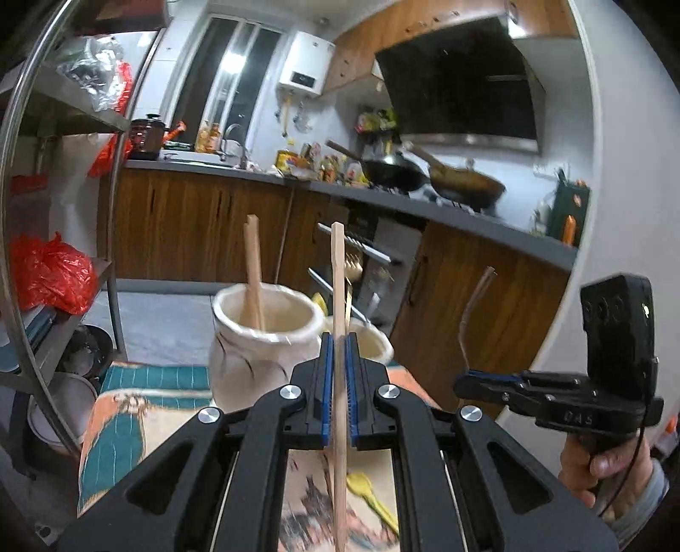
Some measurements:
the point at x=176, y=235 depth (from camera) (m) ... 1.279
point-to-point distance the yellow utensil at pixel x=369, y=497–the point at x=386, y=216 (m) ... 0.772
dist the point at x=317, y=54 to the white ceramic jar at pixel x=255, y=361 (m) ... 2.281
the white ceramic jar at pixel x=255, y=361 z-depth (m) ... 0.160
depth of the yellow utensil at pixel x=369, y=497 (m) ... 0.180
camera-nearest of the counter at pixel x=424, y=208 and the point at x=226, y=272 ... counter at pixel x=424, y=208
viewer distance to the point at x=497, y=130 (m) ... 0.872
